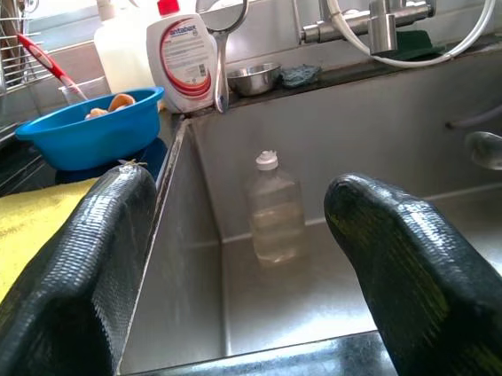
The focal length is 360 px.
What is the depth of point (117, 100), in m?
0.445
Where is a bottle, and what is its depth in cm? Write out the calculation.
Position in the image: (275, 211)
Endpoints: (249, 210), (301, 204)
Apparent span = sqrt((301 - 249)^2 + (210 - 204)^2) = 52 px
Physical span: about 7.7 cm
Distance from the camera = focal length * physical span / apparent span = 360 * 7.7 / 52 = 53.3 cm
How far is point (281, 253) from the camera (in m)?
0.516
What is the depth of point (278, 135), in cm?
52.8
